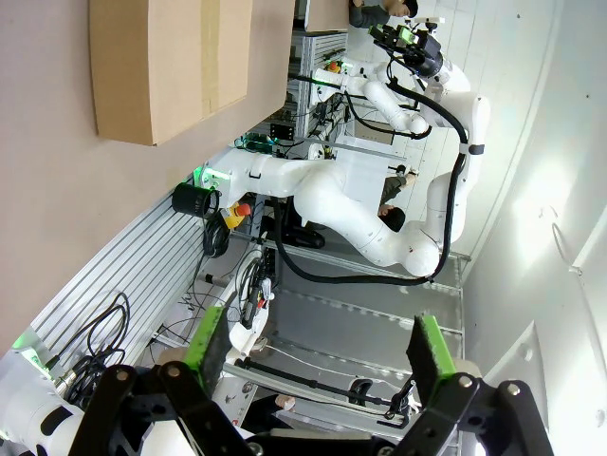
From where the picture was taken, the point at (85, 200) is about 0.392 metres away.
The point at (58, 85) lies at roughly 0.300 metres from the camera.
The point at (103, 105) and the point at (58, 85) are 0.077 metres apart.
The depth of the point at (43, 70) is 0.269 metres.
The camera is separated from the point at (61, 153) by 0.333 metres.
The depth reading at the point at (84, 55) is 0.324 metres.
